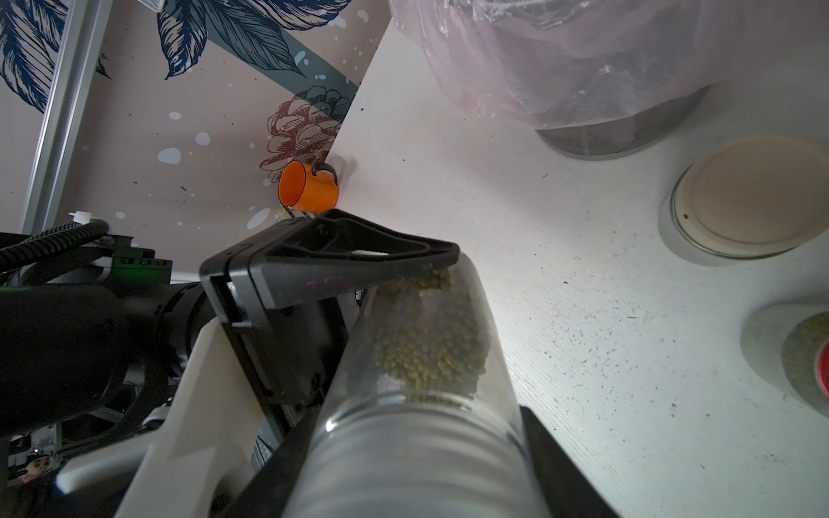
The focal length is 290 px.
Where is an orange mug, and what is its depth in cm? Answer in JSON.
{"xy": [310, 188], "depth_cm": 54.7}
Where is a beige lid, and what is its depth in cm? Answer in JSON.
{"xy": [749, 197], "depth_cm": 20.3}
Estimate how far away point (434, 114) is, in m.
0.498
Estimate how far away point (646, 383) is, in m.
0.314
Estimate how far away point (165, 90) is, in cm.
47.1
